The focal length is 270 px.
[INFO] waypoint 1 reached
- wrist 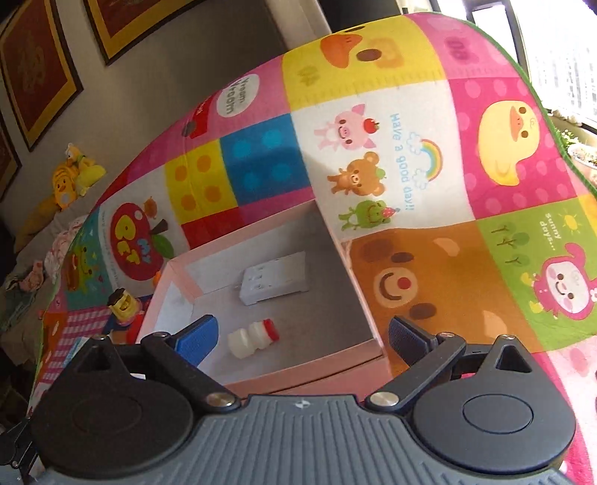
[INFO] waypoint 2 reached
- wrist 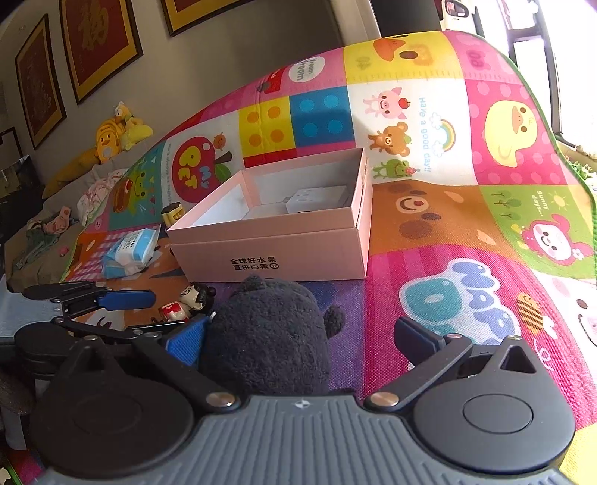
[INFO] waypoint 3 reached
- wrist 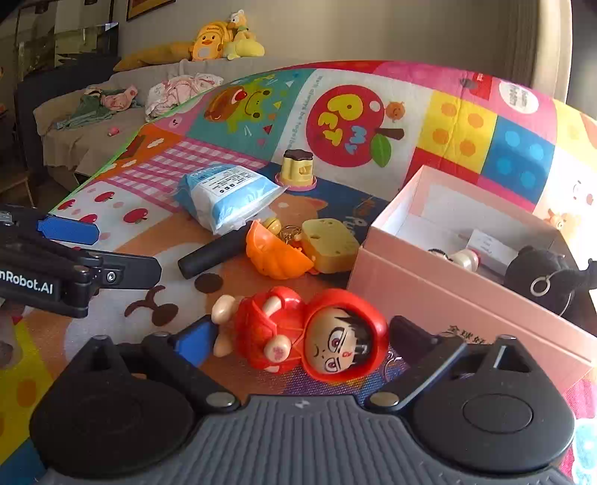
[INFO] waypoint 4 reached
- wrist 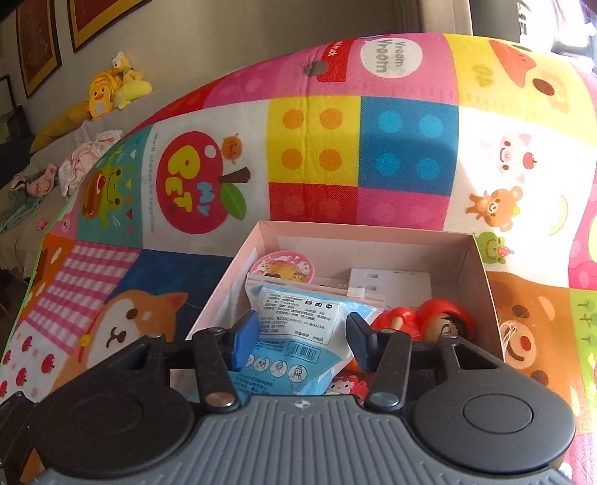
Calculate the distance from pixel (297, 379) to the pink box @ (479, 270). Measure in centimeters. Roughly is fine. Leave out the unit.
16

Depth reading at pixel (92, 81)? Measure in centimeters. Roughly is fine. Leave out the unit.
101

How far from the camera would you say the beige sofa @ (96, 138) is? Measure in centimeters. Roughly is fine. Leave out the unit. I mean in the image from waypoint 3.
86

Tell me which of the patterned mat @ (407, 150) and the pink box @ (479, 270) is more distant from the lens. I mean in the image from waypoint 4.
patterned mat

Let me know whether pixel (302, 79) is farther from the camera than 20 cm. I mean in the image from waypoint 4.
yes

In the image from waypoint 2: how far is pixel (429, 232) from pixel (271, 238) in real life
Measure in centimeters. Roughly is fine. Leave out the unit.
16

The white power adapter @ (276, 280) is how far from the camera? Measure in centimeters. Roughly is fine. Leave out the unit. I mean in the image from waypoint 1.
29

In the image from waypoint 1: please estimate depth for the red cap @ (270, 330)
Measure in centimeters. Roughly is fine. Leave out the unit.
24

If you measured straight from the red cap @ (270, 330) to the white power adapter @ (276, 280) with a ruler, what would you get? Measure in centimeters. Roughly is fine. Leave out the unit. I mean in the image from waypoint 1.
6

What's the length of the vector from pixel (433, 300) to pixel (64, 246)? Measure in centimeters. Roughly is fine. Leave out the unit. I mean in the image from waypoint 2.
152

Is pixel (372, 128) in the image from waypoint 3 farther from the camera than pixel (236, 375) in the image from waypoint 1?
yes

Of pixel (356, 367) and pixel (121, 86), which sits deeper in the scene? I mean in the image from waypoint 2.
pixel (121, 86)

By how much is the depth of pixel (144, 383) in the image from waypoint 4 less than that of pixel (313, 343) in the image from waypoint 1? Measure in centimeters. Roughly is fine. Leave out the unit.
17

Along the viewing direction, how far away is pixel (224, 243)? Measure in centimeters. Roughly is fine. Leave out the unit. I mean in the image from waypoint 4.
34

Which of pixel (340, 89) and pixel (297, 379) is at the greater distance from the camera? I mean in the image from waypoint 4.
pixel (340, 89)

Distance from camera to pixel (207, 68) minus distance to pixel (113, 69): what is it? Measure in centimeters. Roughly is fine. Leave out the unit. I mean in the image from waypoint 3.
-33

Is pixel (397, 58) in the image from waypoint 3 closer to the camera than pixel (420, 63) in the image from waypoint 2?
no

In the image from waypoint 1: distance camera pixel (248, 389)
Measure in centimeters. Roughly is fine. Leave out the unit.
15

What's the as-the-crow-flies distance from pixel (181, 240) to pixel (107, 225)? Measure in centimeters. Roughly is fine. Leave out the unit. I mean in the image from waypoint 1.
17

